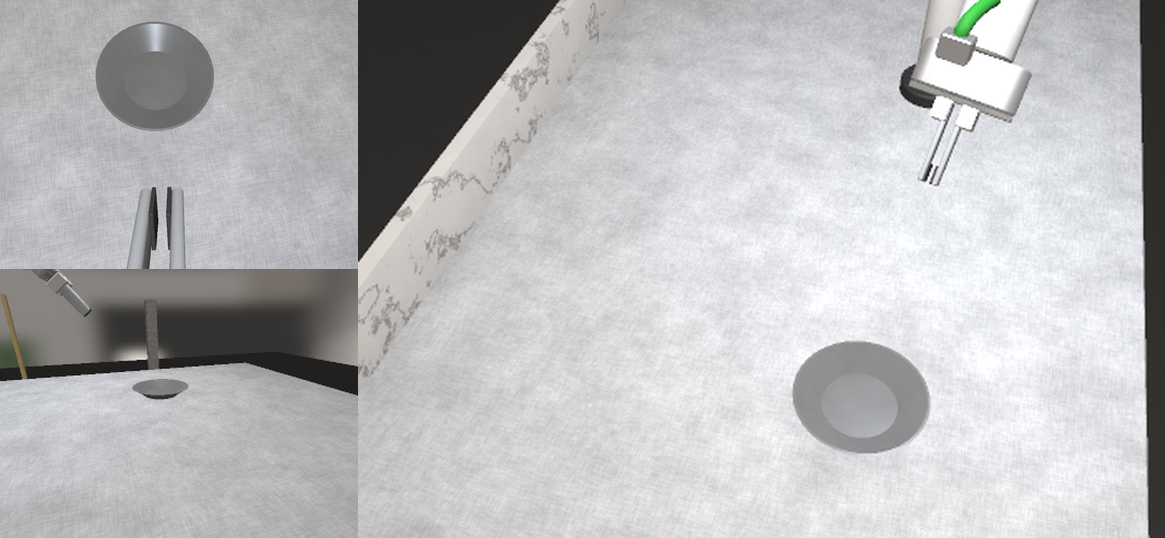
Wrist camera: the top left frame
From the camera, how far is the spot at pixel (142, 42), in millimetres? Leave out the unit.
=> 371
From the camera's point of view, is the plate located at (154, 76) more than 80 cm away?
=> no
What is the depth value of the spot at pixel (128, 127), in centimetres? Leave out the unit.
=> 35.5
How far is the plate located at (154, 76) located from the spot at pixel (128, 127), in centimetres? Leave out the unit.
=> 7.5
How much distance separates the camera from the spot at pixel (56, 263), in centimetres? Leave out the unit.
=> 31.5
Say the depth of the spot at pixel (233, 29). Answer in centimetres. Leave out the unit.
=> 39.5
